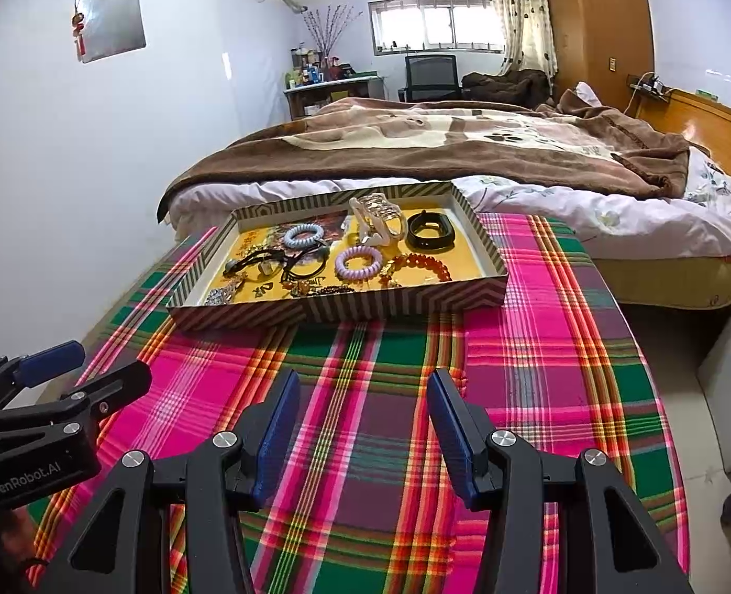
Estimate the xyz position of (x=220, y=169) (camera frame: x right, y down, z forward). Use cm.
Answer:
(-41.0, -36.1, 79.6)

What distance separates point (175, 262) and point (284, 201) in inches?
7.55

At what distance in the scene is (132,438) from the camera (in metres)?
0.200

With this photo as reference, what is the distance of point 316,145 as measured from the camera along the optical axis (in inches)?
36.66

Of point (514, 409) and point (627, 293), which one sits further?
point (627, 293)

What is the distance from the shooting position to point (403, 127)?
1042 millimetres

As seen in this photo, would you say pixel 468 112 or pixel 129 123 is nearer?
pixel 129 123

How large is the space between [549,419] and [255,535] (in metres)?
0.204

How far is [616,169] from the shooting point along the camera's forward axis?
0.693m

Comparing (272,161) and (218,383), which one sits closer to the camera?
(218,383)

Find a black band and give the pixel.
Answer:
[431, 230]

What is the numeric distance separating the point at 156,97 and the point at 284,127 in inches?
33.87

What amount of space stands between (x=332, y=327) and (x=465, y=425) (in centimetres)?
20.8

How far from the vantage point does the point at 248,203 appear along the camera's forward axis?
74.2 centimetres

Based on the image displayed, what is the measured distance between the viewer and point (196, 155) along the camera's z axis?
1.526 metres

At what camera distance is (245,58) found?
5.593 ft

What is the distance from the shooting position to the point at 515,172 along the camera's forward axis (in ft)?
2.255

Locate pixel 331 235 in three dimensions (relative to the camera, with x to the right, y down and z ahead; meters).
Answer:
(-0.043, -0.078, 0.403)
